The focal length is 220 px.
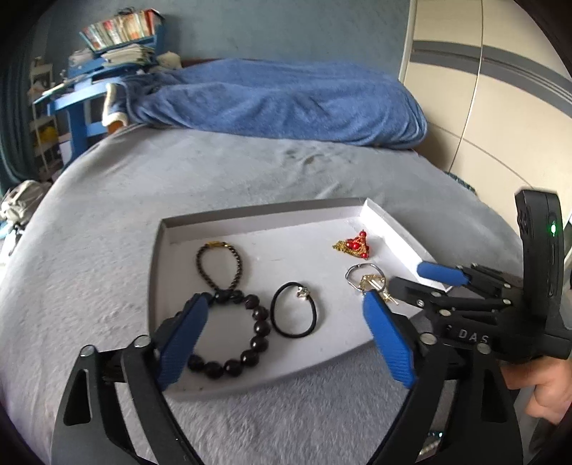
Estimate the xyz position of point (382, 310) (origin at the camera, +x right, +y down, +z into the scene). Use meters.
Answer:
(0.045, 0.034, 0.091)

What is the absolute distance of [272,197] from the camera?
36.4 cm

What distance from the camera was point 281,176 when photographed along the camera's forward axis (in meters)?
0.421

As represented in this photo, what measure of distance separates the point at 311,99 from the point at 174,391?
0.945 meters

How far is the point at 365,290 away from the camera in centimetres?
21.7

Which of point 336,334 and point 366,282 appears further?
point 366,282

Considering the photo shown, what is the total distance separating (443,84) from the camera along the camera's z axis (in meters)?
0.991

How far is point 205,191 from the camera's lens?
1.148 feet

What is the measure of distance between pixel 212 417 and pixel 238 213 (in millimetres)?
214

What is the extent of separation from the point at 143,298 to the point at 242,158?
38.8cm

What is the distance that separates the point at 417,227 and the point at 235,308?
13.50 inches

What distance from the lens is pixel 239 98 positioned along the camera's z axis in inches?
27.73

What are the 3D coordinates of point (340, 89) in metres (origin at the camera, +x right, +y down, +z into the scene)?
(0.233, -0.630, 0.773)

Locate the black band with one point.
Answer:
(294,315)

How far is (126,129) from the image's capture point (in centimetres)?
54.6

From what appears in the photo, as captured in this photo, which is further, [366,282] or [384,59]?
[384,59]

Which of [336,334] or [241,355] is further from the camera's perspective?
[336,334]

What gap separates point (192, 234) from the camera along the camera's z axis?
245mm
